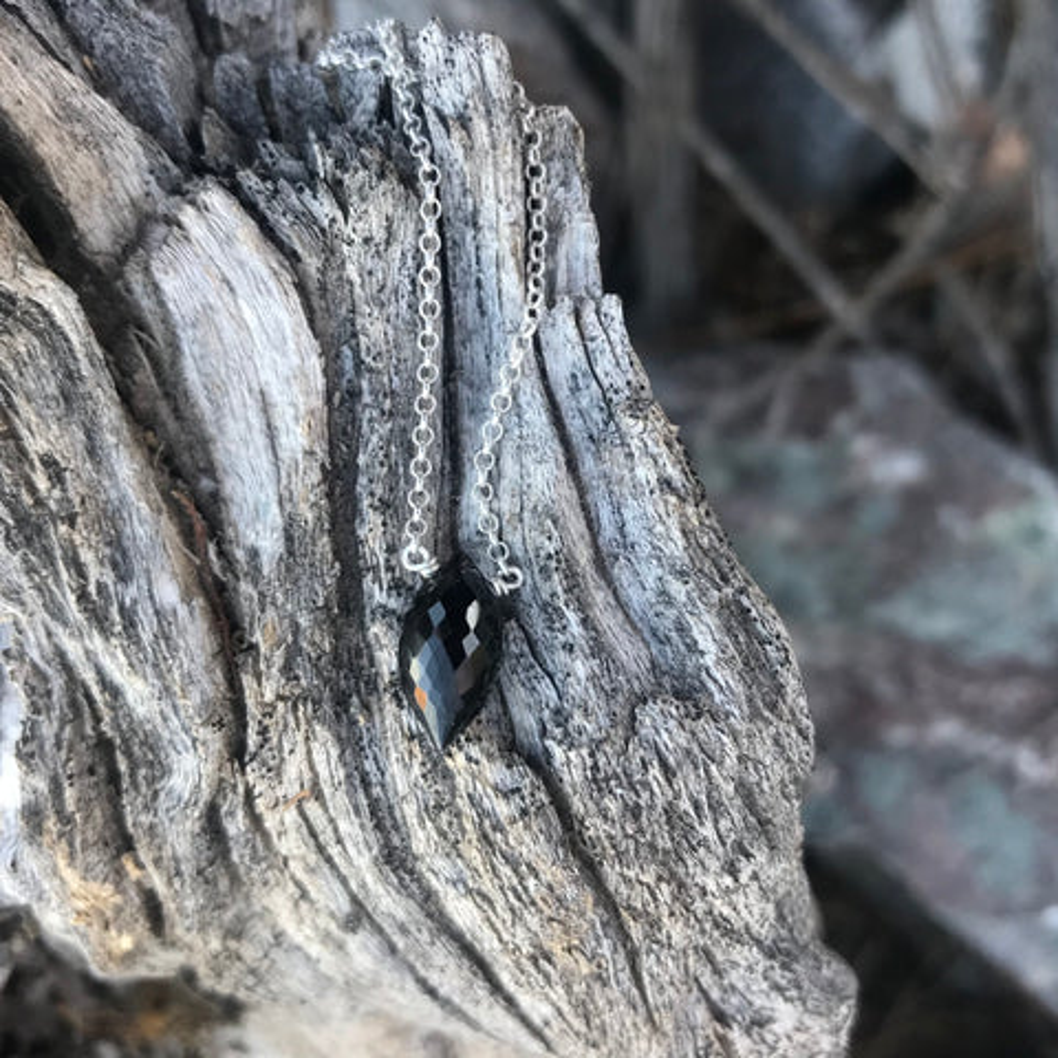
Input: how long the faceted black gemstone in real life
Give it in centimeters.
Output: 1.6 centimeters
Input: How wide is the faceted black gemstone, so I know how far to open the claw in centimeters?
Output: 0.8 centimeters
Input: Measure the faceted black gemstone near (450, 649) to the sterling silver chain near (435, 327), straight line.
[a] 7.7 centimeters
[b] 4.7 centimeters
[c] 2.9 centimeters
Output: [c]
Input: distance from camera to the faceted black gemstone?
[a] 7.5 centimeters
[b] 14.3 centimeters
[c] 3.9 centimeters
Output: [b]
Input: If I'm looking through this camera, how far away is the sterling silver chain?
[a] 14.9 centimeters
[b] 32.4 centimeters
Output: [a]
